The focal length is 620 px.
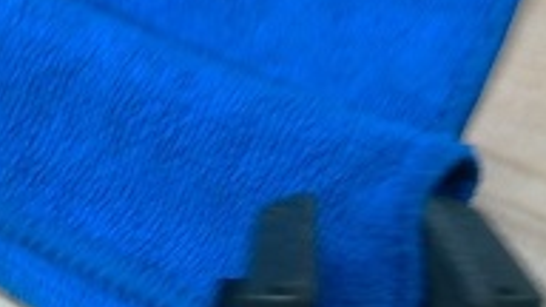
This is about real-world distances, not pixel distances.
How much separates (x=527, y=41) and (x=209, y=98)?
74mm

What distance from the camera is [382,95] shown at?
13.5cm

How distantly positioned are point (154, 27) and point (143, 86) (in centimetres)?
4.2

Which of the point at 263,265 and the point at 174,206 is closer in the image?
the point at 263,265

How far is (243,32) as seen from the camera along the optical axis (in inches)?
6.03

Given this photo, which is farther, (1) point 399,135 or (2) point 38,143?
(2) point 38,143

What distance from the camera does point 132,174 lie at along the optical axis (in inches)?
4.57

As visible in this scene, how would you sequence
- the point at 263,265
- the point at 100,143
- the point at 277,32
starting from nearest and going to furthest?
the point at 263,265 < the point at 100,143 < the point at 277,32

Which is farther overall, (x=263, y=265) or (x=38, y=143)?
(x=38, y=143)

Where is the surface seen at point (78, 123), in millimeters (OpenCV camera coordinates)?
(-38, -6, 125)

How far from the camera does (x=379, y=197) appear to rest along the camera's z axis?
9.6cm

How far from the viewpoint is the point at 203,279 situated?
0.10 metres

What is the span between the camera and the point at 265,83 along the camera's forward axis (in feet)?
0.38

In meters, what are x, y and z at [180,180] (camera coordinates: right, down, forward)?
(-0.016, 0.005, 0.112)

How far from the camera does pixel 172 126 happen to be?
4.55 inches

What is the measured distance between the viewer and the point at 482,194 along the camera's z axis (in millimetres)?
120

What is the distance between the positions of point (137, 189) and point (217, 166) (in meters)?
0.02

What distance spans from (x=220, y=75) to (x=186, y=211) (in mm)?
27

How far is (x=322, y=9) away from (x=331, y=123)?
0.181ft

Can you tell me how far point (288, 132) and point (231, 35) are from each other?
5.5 cm

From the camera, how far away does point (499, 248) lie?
0.256ft

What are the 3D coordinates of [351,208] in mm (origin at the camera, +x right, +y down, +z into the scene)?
(12, 9, 97)

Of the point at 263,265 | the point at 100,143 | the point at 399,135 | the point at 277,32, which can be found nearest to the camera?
the point at 263,265
